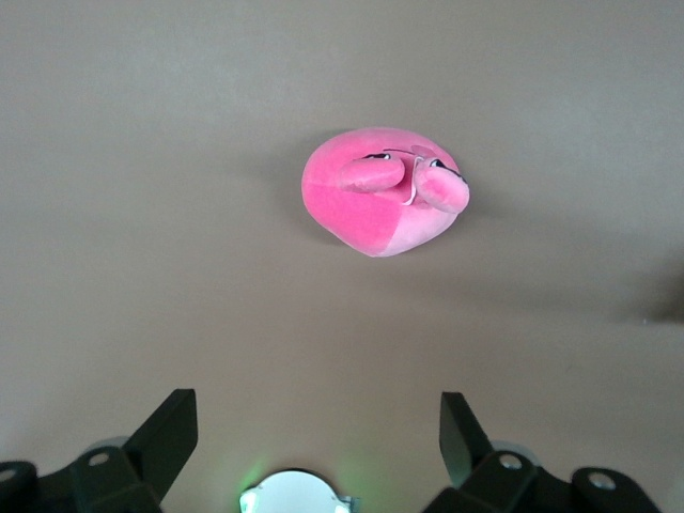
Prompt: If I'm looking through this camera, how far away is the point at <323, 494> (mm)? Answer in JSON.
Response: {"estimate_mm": 668}

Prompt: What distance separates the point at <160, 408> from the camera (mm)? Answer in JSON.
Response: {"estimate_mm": 135}

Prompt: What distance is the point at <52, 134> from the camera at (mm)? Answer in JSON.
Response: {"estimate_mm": 544}

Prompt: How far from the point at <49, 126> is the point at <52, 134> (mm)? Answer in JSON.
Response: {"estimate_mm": 10}

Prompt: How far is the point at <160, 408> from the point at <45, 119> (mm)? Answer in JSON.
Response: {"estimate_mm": 575}

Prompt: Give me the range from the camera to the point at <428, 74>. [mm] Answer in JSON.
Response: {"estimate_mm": 513}

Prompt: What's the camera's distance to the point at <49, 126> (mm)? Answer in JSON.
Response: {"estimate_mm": 542}

